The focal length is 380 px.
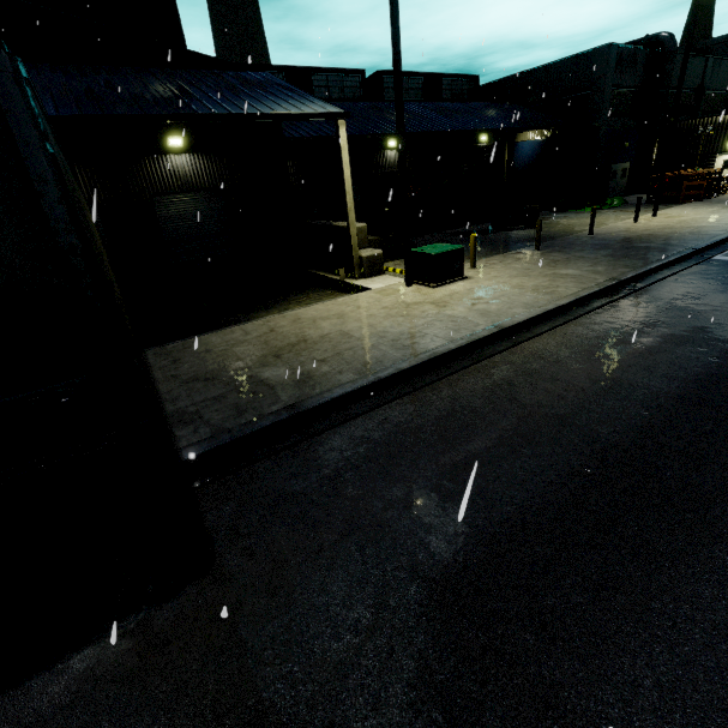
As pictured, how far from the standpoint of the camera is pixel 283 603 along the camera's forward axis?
3683 mm

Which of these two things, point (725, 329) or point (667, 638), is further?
point (725, 329)

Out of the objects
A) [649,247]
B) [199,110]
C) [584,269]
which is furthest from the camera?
[649,247]

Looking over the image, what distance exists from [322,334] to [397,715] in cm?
744

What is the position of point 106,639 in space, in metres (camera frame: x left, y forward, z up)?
(2.36, 3.54, -2.53)

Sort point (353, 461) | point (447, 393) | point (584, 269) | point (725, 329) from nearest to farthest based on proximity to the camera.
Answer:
point (353, 461)
point (447, 393)
point (725, 329)
point (584, 269)

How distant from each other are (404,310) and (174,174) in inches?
483

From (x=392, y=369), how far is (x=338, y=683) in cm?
485

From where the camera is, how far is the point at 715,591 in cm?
340

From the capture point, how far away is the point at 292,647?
10.9 ft

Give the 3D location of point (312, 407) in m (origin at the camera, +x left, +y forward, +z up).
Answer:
(0.85, 6.33, -0.72)

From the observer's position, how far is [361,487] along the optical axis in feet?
16.3

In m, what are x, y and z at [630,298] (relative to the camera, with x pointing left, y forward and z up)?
(-7.11, 10.26, 1.76)

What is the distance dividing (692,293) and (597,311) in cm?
287

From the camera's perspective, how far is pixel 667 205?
2461 centimetres

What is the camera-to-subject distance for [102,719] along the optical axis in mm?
3004

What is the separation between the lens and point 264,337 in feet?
31.4

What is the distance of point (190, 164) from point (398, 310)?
1210 centimetres

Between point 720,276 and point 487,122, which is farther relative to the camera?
point 487,122

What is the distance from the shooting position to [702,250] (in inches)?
525

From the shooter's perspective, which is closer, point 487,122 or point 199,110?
point 199,110

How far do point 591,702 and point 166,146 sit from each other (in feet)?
63.6

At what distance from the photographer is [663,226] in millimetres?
17625
